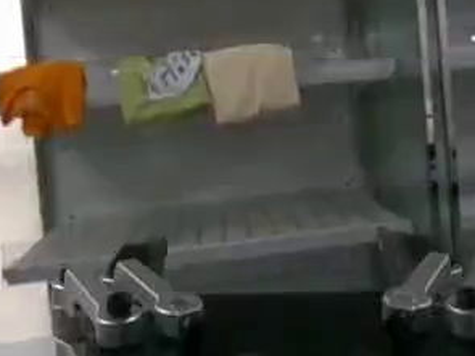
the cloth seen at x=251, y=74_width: 18.9 cm
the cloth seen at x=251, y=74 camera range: 115.9 cm
